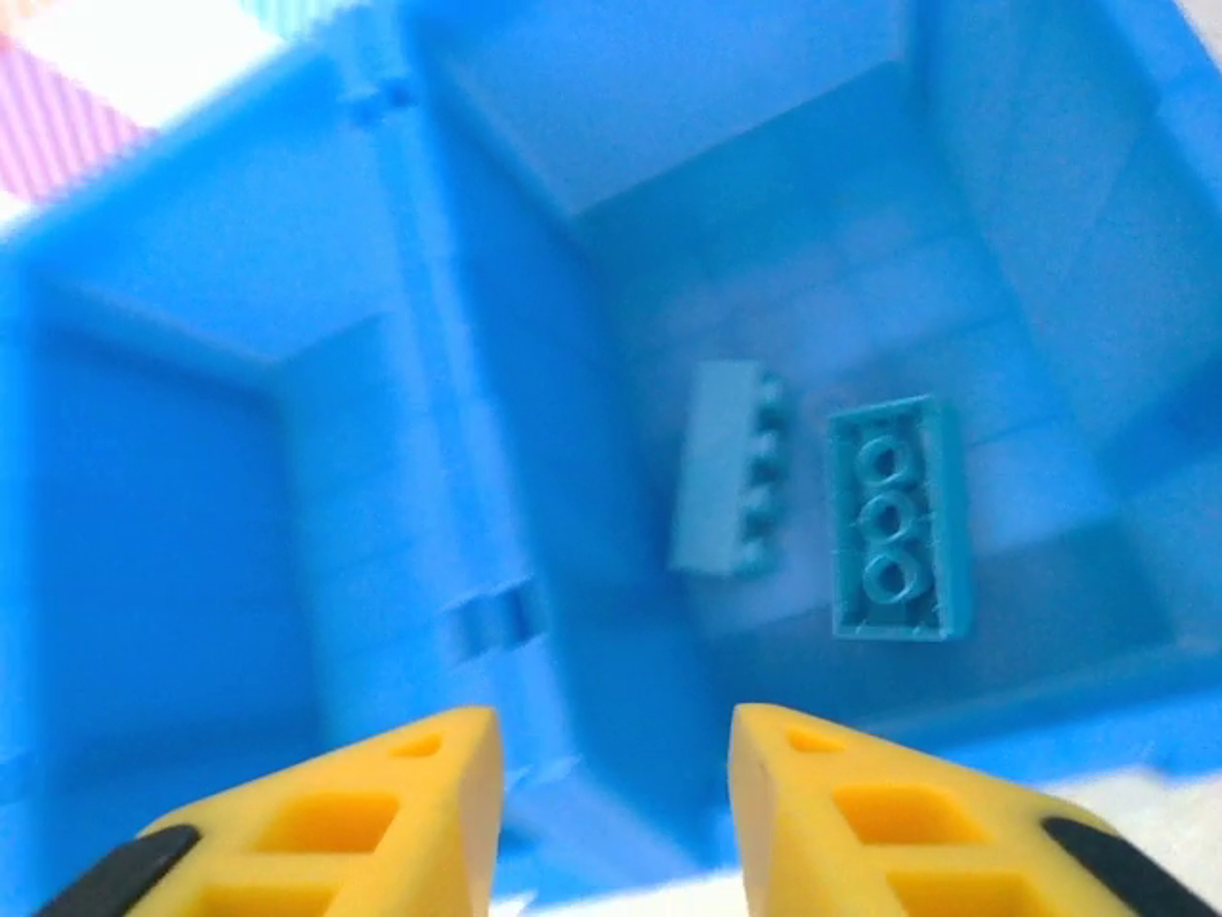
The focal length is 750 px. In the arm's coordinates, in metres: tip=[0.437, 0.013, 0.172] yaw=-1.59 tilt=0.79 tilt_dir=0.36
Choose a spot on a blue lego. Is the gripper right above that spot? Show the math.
Blue lego: pixel (728, 507)
Spot straight below the gripper: (789, 690)
Error right in the image ≈ -0.009 m
Error up in the image ≈ 0.053 m
Image right, in the arm's axes = (cos(yaw), sin(yaw)) = (cos(-1.59), sin(-1.59)) = (-0.019, -1.000)
Image up, in the arm's axes = (-sin(yaw), cos(yaw)) = (1.000, -0.019)
Move = error right × image right + error up × image up = -0.009 × (-0.019, -1.000) + 0.053 × (1.000, -0.019) = (0.053, 0.008) m
Target = tip + move = (0.437, 0.013) + (0.053, 0.008) = (0.490, 0.021) m
Distance to move = √(0.053² + 0.008²) = 0.054 m
Lined up (within 0.02 m)? 0.054 ≥ 0.02, so no
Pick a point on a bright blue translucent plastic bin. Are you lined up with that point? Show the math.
Bright blue translucent plastic bin: pixel (350, 362)
Spot straight below the gripper: (789, 690)
Error right in the image ≈ -0.172 m
Error up in the image ≈ 0.134 m
Image right, in the arm's axes = (cos(yaw), sin(yaw)) = (cos(-1.59), sin(-1.59)) = (-0.019, -1.000)
Image up, in the arm's axes = (-sin(yaw), cos(yaw)) = (1.000, -0.019)
Move = error right × image right + error up × image up = -0.172 × (-0.019, -1.000) + 0.134 × (1.000, -0.019) = (0.137, 0.169) m
Target = tip + move = (0.437, 0.013) + (0.137, 0.169) = (0.574, 0.182) m
Distance to move = √(0.137² + 0.169²) = 0.218 m
Lined up (within 0.02 m)? 0.218 ≥ 0.02, so no
